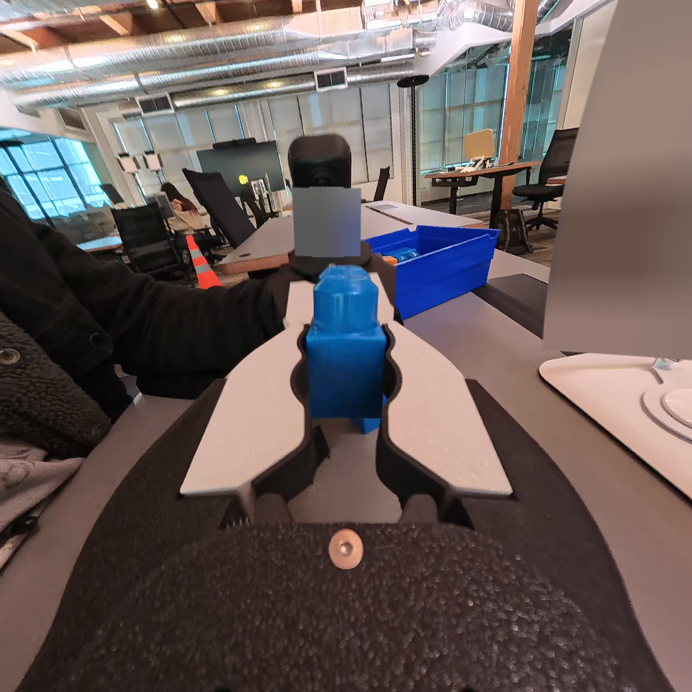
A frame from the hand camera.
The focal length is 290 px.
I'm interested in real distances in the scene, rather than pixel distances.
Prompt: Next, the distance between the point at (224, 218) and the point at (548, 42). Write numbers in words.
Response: six hundred fifty-four centimetres

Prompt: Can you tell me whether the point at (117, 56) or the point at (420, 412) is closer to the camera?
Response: the point at (420, 412)

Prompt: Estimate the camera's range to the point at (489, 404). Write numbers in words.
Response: eight centimetres

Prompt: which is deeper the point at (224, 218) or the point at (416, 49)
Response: the point at (416, 49)

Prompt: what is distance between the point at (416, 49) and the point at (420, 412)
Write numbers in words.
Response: seven hundred centimetres

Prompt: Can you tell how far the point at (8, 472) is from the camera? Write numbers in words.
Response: twenty-three centimetres

